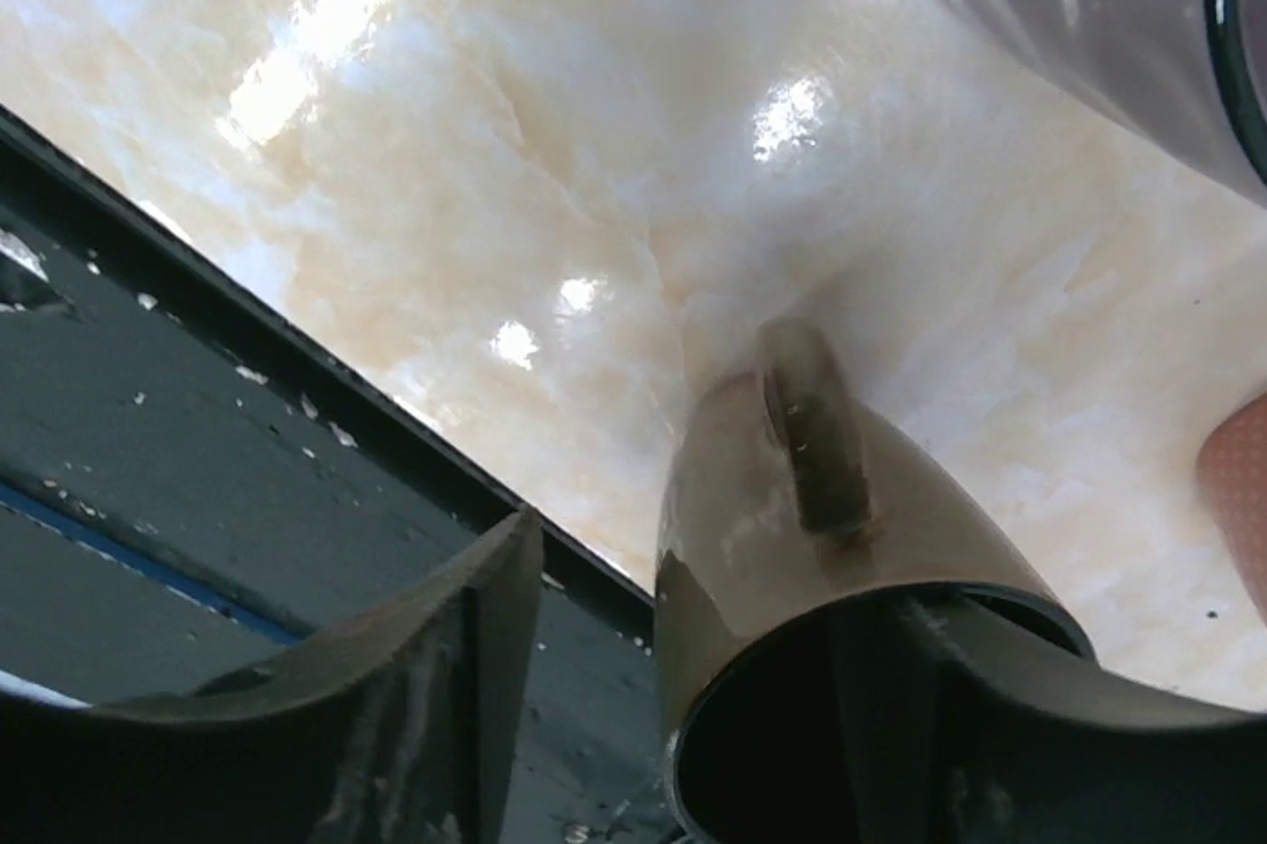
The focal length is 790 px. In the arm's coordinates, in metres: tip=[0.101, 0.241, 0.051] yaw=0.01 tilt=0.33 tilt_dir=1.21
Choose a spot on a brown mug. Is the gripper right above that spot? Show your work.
Brown mug: pixel (786, 507)
Spot straight below the gripper: (682, 529)
Error right in the image ≈ 0.016 m
Error up in the image ≈ 0.015 m
Image right, in the arm's axes = (cos(yaw), sin(yaw)) = (cos(0.01), sin(0.01)) = (1.000, 0.010)
Image up, in the arm's axes = (-sin(yaw), cos(yaw)) = (-0.010, 1.000)
Move = error right × image right + error up × image up = 0.016 × (1.000, 0.010) + 0.015 × (-0.010, 1.000) = (0.016, 0.015) m
New position = tip + move = (0.101, 0.241) + (0.016, 0.015) = (0.117, 0.256) m
Distance to move = √(0.016² + 0.015²) = 0.022 m
Lined up (within 0.02 m)? 0.022 ≥ 0.02, so no
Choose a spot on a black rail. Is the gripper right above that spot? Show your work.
Black rail: pixel (113, 434)
Spot straight below the gripper: (682, 529)
Error right in the image ≈ -0.119 m
Error up in the image ≈ 0.004 m
Image right, in the arm's axes = (cos(yaw), sin(yaw)) = (cos(0.01), sin(0.01)) = (1.000, 0.010)
Image up, in the arm's axes = (-sin(yaw), cos(yaw)) = (-0.010, 1.000)
Move = error right × image right + error up × image up = -0.119 × (1.000, 0.010) + 0.004 × (-0.010, 1.000) = (-0.119, 0.003) m
New position = tip + move = (0.101, 0.241) + (-0.119, 0.003) = (-0.018, 0.244) m
Distance to move = √((-0.119)² + 0.003²) = 0.119 m
Lined up (within 0.02 m)? 0.119 ≥ 0.02, so no
